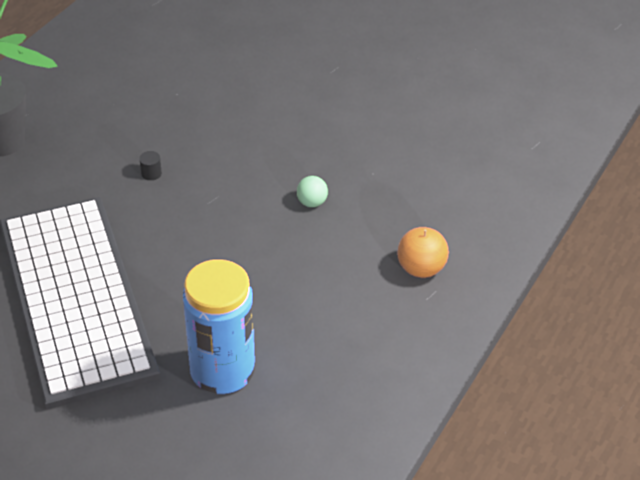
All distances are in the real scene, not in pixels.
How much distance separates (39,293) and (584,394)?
1.343 metres

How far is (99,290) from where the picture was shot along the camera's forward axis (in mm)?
1443

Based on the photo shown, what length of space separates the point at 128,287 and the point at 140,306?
0.027m

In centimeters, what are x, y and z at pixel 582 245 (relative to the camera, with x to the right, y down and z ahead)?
(58.9, 1.2, 272.2)

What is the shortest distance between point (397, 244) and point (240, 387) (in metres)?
0.297

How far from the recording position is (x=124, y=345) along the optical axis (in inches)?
54.56

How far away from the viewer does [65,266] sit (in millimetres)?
1469

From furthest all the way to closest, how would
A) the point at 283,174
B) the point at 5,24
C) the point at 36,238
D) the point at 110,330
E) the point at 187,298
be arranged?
the point at 5,24
the point at 283,174
the point at 36,238
the point at 110,330
the point at 187,298

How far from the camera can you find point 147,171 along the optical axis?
1.588 metres

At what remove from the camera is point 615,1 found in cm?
189.6

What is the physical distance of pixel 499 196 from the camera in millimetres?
1589

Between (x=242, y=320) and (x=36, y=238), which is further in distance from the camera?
(x=36, y=238)

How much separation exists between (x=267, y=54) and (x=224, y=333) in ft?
2.072

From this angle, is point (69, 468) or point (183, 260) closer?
point (69, 468)

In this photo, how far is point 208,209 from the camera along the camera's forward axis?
1.564m

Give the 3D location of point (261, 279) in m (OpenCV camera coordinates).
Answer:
(-0.071, 0.048, 1.482)

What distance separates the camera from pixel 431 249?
1.450m

